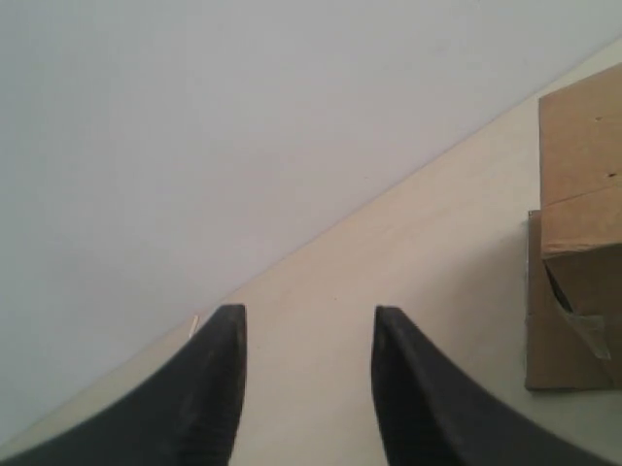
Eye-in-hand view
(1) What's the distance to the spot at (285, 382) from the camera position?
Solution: Roughly 45.9cm from the viewpoint.
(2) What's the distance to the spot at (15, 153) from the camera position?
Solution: Roughly 54.6cm from the viewpoint.
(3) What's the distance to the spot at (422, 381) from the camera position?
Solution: Roughly 8.3cm from the viewpoint.
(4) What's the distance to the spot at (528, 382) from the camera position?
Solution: Roughly 29.4cm from the viewpoint.
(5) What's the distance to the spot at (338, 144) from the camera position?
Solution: Roughly 59.3cm from the viewpoint.
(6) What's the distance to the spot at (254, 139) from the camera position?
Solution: Roughly 57.6cm from the viewpoint.
